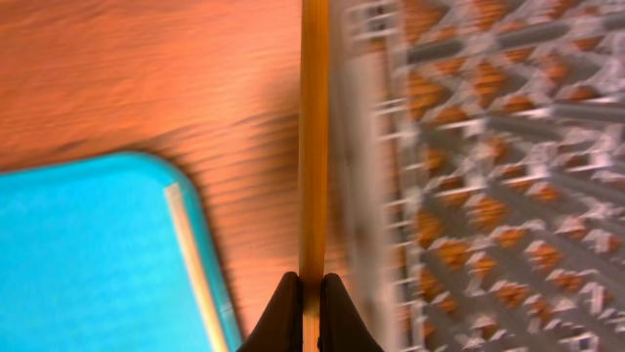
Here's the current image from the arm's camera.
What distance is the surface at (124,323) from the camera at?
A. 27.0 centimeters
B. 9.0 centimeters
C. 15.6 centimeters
A.

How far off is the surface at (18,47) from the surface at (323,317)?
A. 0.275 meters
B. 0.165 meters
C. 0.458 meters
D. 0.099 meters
A.

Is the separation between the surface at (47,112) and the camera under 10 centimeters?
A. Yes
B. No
B.

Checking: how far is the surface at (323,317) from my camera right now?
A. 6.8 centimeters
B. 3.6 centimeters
A.

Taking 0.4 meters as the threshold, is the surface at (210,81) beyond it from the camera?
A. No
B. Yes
A.

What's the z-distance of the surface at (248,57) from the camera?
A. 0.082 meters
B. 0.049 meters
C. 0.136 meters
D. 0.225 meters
D.

